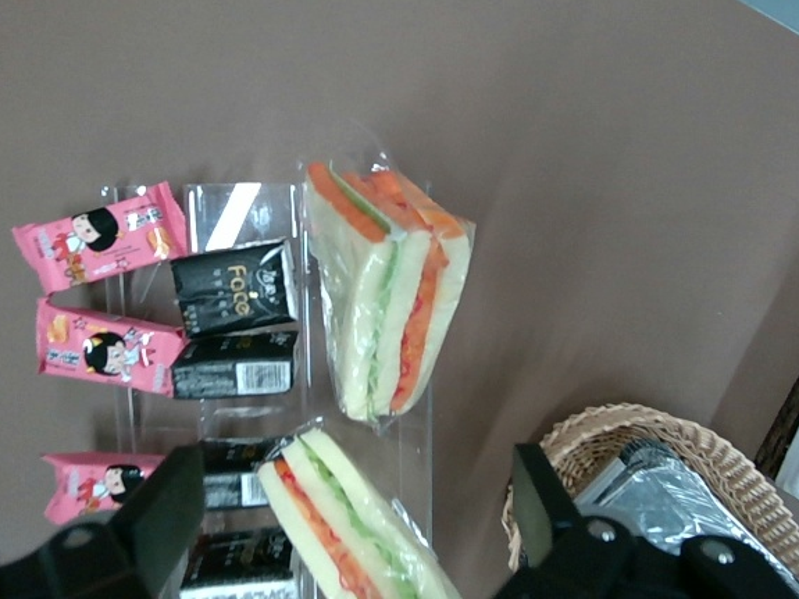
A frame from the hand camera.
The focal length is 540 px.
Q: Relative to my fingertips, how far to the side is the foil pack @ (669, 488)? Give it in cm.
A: right by 22.6 centimeters
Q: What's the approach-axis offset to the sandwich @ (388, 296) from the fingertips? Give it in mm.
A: roughly 78 millimeters
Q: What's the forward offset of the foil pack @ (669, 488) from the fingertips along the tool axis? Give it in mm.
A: roughly 252 millimeters
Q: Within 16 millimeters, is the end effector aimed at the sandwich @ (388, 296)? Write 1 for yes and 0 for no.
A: 0
